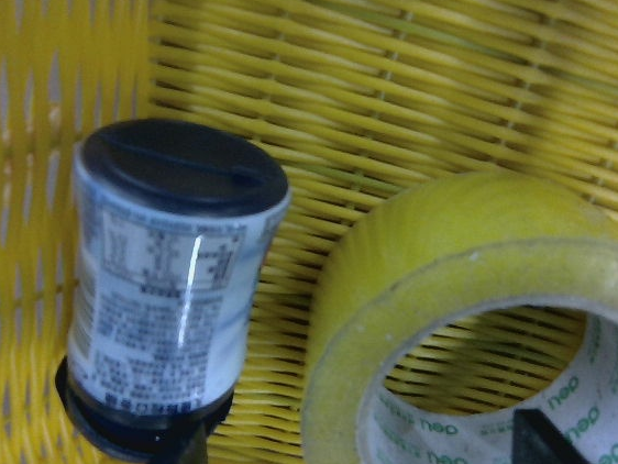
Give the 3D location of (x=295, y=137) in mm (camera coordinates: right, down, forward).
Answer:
(-4, -28, 153)

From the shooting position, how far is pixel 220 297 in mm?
124

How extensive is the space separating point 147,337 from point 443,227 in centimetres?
7.6

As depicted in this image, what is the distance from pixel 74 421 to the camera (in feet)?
0.449

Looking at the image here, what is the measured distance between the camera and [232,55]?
14.4 centimetres

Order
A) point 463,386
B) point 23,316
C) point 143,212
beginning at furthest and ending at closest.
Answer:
point 463,386 > point 23,316 > point 143,212

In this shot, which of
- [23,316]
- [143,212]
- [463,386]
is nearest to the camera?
[143,212]

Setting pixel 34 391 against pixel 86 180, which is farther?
pixel 34 391

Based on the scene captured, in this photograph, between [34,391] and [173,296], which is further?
[34,391]

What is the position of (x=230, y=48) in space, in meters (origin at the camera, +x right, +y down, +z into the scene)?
(-0.022, -0.051, 0.143)

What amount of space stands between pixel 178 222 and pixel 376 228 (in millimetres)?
59

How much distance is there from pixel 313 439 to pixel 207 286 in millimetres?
51

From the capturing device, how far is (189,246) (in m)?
0.112

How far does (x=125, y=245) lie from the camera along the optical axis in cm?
11.2

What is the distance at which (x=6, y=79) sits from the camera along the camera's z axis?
111 mm

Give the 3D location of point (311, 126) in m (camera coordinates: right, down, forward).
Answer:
(0.001, -0.031, 0.151)

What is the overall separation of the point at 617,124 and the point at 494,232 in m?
0.065

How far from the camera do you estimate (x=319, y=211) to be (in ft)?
0.533

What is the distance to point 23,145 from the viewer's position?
4.70 inches

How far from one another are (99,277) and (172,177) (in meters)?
0.029

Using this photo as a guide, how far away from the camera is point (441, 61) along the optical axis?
0.142 m

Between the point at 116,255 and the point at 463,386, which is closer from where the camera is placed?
the point at 116,255
